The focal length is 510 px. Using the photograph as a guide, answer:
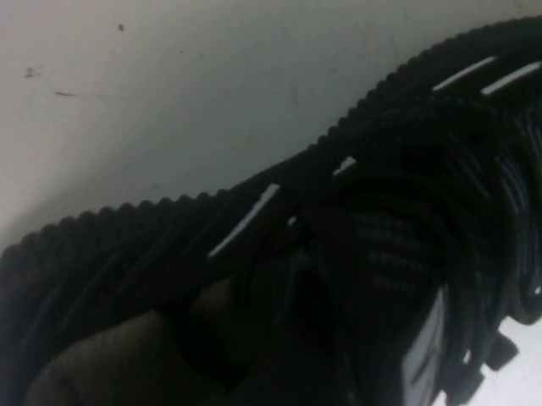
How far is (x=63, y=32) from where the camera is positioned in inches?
6.39

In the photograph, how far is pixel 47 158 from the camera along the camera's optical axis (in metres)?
0.17

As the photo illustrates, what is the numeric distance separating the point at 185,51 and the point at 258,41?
2.6 cm

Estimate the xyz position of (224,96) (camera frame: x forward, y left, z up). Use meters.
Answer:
(0.180, 0.016, 0.041)

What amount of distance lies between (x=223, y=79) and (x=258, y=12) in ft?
0.08

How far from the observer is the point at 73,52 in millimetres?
164

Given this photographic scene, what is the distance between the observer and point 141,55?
0.17 metres

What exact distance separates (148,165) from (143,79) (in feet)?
0.09

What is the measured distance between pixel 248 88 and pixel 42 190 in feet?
0.25

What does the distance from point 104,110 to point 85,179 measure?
24 millimetres

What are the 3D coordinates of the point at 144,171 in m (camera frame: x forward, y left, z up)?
(0.178, 0.043, 0.015)

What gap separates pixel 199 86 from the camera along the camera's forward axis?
6.98 inches

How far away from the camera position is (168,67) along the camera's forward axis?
6.81 inches

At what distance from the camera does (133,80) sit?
0.561ft

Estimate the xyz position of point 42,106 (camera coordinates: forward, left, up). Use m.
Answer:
(0.166, 0.072, 0.034)

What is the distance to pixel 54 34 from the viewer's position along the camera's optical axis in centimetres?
16.2

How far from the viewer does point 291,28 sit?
0.18m

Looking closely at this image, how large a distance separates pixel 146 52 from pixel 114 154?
0.04m
